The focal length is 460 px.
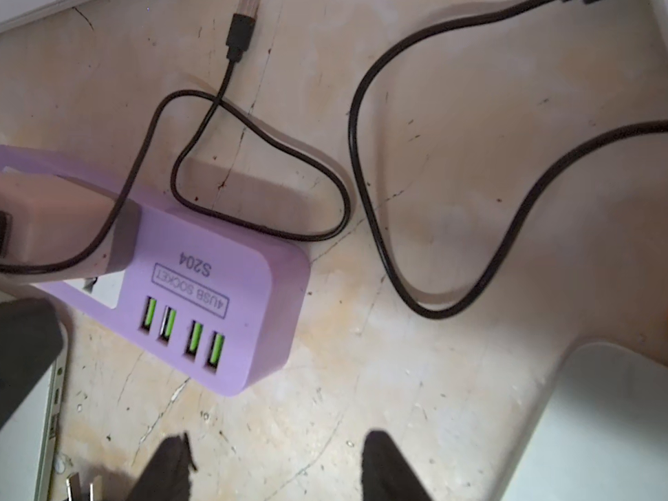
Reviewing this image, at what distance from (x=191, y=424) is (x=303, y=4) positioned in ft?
0.55

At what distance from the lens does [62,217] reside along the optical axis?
0.13 m

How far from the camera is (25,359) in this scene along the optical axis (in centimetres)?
10.2

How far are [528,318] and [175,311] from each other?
0.12 metres

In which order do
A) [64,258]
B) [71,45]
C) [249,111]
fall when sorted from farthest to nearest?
1. [71,45]
2. [249,111]
3. [64,258]

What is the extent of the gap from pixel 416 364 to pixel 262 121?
10.2 centimetres

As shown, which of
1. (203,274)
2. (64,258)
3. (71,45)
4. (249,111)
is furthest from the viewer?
(71,45)

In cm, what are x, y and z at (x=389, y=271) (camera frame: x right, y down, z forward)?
(1.8, 0.6, 16.5)

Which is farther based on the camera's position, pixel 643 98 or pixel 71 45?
pixel 71 45

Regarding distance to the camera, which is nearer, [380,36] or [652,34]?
[652,34]

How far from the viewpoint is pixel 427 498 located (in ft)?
0.28

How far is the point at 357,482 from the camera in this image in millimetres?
176

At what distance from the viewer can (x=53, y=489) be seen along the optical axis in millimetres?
229

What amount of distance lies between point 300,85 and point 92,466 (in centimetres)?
19.5

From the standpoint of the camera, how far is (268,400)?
0.19 metres

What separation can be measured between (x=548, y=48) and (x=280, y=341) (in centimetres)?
12.4

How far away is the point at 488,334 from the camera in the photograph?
16.0 centimetres

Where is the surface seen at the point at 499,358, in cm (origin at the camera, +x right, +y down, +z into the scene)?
(5.1, 3.1, 15.9)

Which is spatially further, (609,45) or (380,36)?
(380,36)

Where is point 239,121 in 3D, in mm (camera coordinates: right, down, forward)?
(-39, -50, 184)

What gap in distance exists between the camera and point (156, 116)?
0.639 feet

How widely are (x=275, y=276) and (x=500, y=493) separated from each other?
0.09 m

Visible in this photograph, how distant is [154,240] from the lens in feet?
0.54
